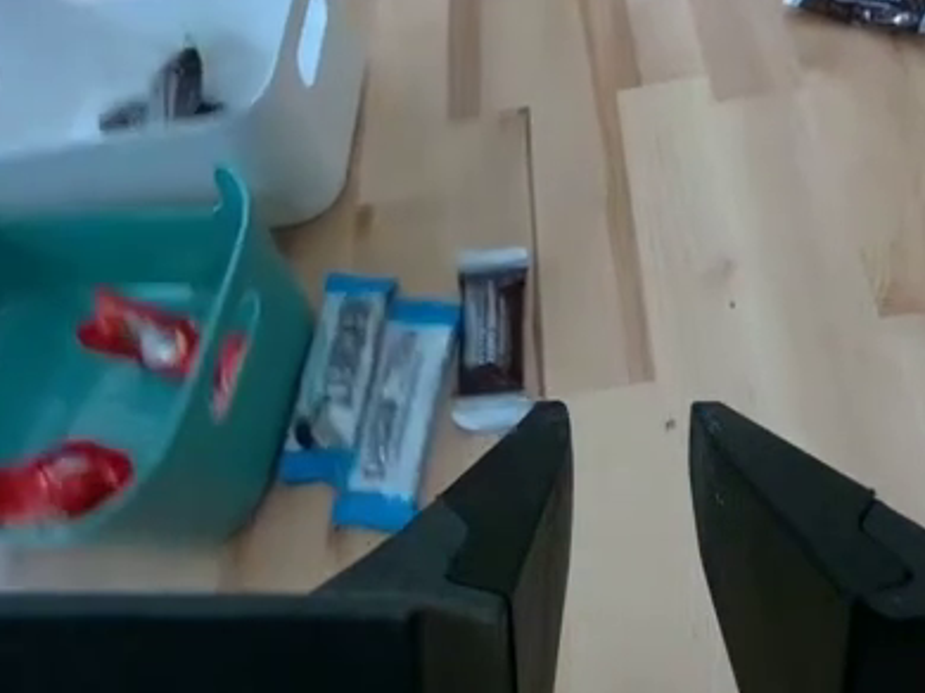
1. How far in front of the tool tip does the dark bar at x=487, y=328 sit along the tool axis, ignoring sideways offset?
Close to 19.3 cm.
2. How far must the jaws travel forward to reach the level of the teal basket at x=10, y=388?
22.0 cm from the fingertips.
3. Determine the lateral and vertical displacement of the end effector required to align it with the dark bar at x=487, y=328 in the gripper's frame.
The alignment correction needed for the dark bar at x=487, y=328 in the gripper's frame is 4.1 cm to the left and 6.2 cm down.
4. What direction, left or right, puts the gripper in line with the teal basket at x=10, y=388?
It's left for the teal basket at x=10, y=388.
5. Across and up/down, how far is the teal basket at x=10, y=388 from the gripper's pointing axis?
You'd move 26.7 cm to the left and 10.4 cm down.
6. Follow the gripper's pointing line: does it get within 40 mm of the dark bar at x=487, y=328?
Nope
